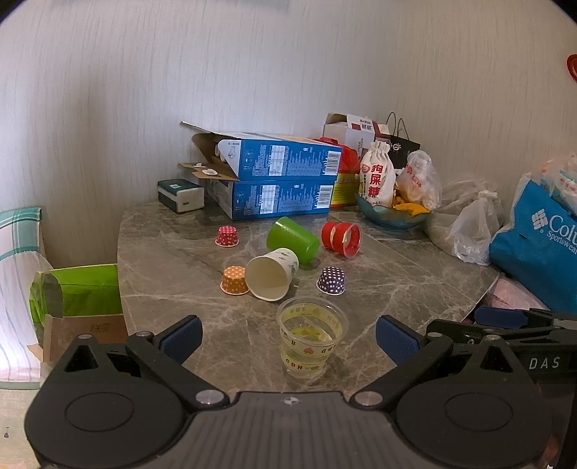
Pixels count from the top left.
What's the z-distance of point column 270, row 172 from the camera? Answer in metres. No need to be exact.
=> roughly 0.65 m
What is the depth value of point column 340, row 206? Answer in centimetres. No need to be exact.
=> roughly 89 cm
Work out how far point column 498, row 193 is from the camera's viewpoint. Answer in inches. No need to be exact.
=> roughly 26 in
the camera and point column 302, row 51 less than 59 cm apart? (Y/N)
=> N
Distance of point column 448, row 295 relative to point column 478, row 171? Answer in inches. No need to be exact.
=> roughly 27 in
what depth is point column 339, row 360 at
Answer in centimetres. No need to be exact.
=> roughly 32 cm
